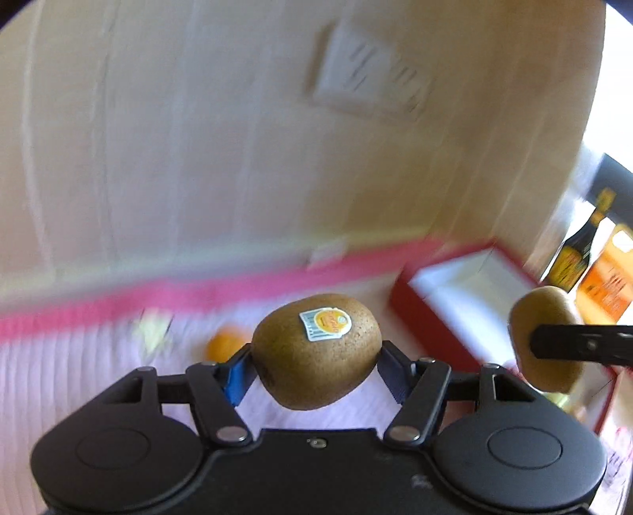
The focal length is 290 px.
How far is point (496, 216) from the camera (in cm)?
40.7
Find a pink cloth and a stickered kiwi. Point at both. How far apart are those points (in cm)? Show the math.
Pink cloth: at (79, 369), depth ~ 17.5 cm
Stickered kiwi: at (317, 351), depth ~ 11.3 cm
Gap across the image ~ 20.3 cm
Depth gap = 17.5 - 11.3 = 6.2 cm
Total distance = sqrt(gap across the image**2 + depth gap**2) = sqrt(20.3**2 + 6.2**2) = 21.2 cm
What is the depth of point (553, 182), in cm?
30.9
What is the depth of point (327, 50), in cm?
22.9
